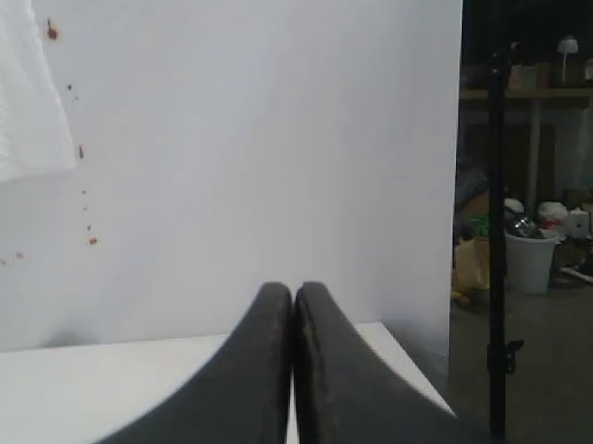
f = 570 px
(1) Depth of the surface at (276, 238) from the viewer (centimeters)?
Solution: 72.3 cm
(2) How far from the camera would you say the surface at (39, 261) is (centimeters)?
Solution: 67.8 cm
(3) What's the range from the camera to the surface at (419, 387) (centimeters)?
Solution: 61.7 cm
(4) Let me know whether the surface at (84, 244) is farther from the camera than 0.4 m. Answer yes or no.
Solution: yes
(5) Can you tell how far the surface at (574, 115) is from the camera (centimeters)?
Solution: 326.9 cm
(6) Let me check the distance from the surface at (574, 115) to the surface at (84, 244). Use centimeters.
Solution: 323.4 cm
